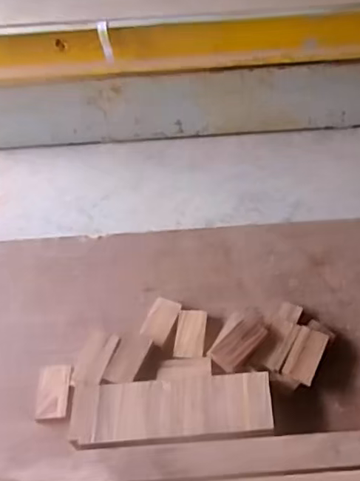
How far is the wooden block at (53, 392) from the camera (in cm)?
80.3
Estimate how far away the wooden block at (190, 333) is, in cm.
85.7
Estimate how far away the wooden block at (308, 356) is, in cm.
81.4
